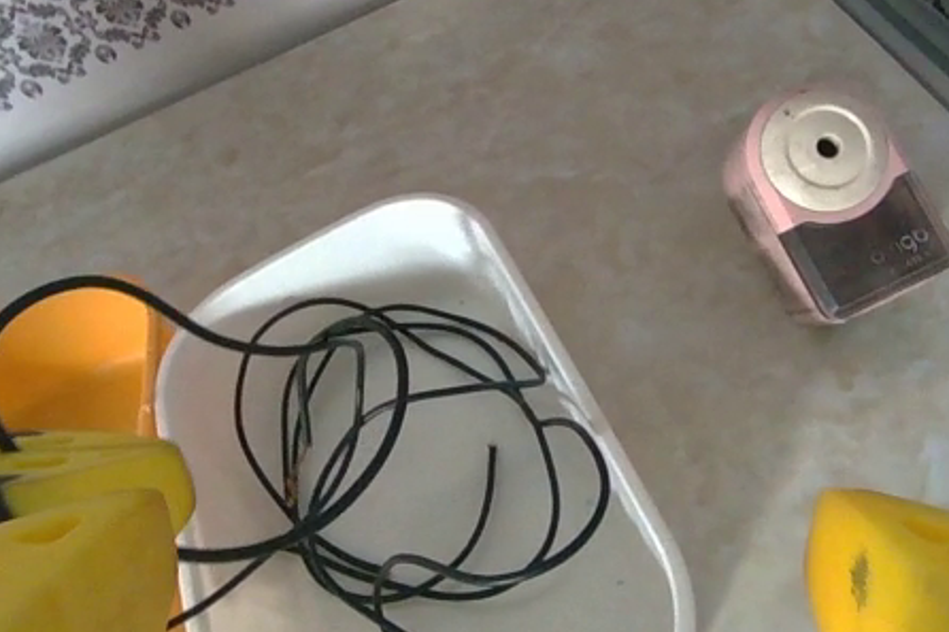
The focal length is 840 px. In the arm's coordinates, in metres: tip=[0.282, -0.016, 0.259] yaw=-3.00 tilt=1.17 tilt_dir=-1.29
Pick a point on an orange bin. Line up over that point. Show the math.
Orange bin: at (81, 367)
Spot straight below the gripper: below the image
Error right in the image ~ -0.302 m
Error up in the image ~ 0.197 m
Image right, in the arm's axes = (cos(yaw), sin(yaw)) = (cos(-3.00), sin(-3.00)) = (-0.990, -0.141)
Image up, in the arm's axes = (-sin(yaw), cos(yaw)) = (0.141, -0.990)
Move = error right * image right + error up * image up = -0.302 * (-0.990, -0.141) + 0.197 * (0.141, -0.990) = (0.327, -0.152) m
Goal = tip + move = (0.282, -0.016) + (0.327, -0.152) = (0.609, -0.168) m
Length of the move = sqrt(0.327**2 + (-0.152)**2) = 0.361 m
Lined up before the move (within 0.02 m)? 0.361 >= 0.02, so no
